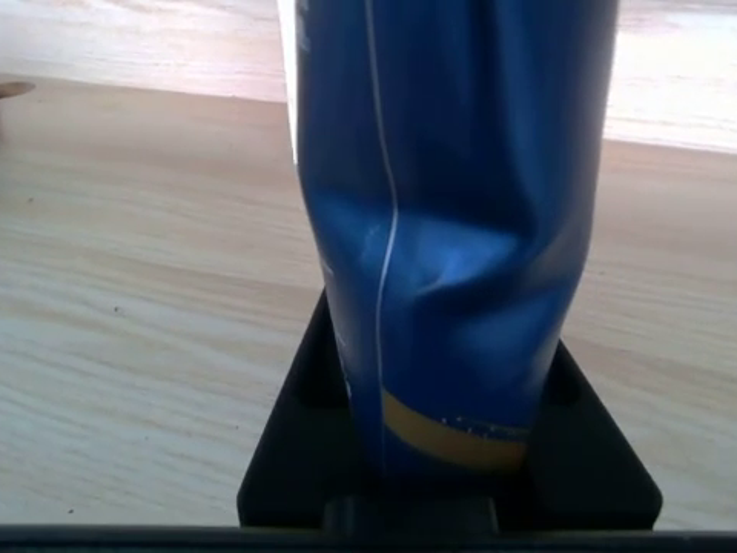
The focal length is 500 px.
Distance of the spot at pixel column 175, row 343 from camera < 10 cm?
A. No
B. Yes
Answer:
A.
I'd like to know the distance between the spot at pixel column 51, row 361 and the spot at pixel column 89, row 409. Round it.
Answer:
4 cm
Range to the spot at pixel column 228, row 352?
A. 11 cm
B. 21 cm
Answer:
B.
